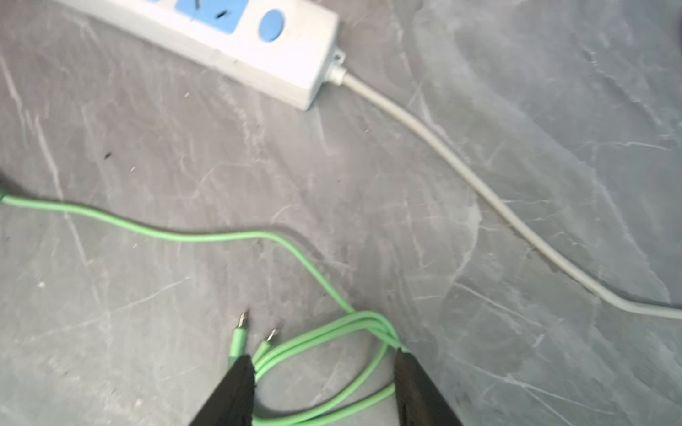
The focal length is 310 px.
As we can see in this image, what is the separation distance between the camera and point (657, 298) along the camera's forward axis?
0.233 meters

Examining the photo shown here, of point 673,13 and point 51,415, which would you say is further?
point 673,13

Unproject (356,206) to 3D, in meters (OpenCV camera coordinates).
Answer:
(0.009, -0.004, 0.195)

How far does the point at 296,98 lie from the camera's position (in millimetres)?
182

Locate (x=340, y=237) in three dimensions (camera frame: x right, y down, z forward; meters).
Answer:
(-0.001, 0.013, 0.191)

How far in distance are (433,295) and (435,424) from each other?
133 millimetres

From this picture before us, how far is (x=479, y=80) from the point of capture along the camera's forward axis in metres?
0.227

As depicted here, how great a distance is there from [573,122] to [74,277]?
34.1 centimetres

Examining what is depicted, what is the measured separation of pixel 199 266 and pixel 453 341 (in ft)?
0.516

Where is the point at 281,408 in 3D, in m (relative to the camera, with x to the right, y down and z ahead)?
(-0.033, 0.099, 0.172)

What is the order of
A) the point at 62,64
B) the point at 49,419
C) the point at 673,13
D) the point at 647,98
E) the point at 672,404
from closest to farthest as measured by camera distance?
the point at 49,419, the point at 62,64, the point at 672,404, the point at 647,98, the point at 673,13

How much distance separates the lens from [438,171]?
0.211m

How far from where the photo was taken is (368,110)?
20.6 centimetres

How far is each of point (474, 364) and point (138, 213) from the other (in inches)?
8.48

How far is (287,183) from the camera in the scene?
18.8 cm

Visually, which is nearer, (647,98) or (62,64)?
(62,64)

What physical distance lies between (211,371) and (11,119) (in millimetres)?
171

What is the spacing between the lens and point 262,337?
0.571 ft

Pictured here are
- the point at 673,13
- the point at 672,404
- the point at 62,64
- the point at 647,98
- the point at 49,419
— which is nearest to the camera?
the point at 49,419

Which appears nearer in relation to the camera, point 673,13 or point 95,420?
point 95,420

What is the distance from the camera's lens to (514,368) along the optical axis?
0.668 ft

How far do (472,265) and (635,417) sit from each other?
140 mm

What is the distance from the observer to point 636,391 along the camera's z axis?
21.9cm
